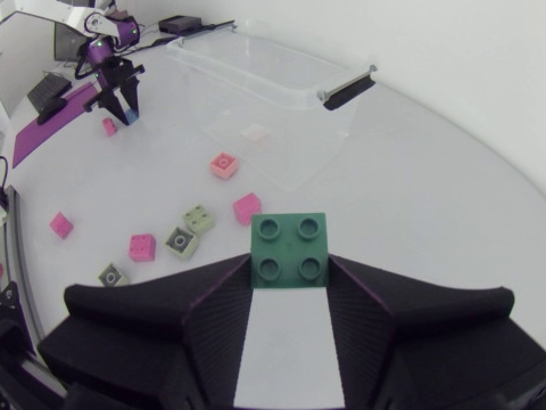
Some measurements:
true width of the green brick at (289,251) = 3.0 centimeters
